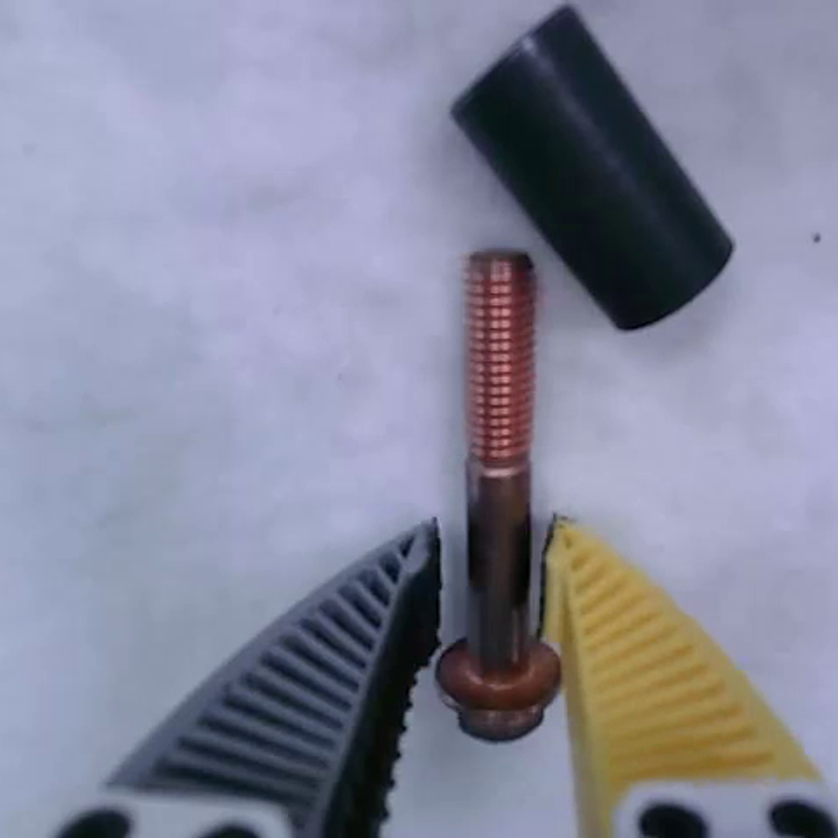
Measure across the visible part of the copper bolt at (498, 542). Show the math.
Actual span: about 7.4 cm
Endpoints: (498, 252), (498, 739)
Apparent span = 739 - 252 = 487 px
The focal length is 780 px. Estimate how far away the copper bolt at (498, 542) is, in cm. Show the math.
Distance from the camera = focal length * actual span / apparent span = 780 * 7.4 / 487 = 11.9 cm
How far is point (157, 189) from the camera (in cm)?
11.5
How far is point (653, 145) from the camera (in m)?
0.096
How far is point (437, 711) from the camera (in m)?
0.148
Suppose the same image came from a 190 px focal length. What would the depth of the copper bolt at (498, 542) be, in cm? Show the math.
Distance from the camera = focal length * actual span / apparent span = 190 * 7.4 / 487 = 2.9 cm
